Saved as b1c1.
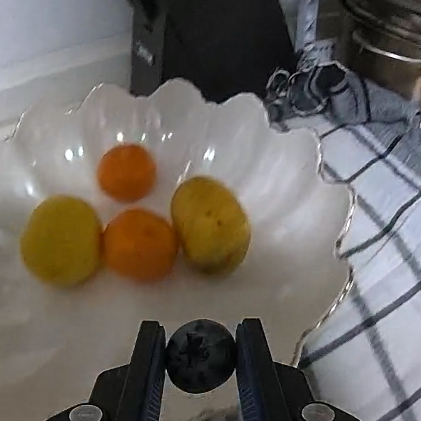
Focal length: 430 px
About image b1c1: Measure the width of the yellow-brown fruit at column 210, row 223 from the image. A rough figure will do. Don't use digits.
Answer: two inches
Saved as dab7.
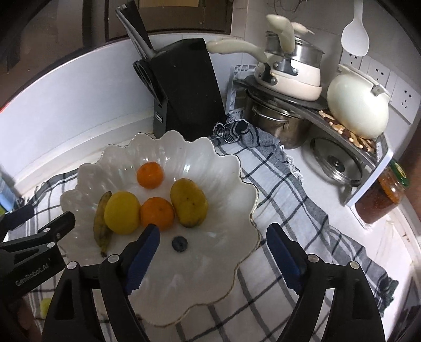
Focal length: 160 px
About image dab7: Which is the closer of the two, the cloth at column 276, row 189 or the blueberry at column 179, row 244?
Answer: the blueberry
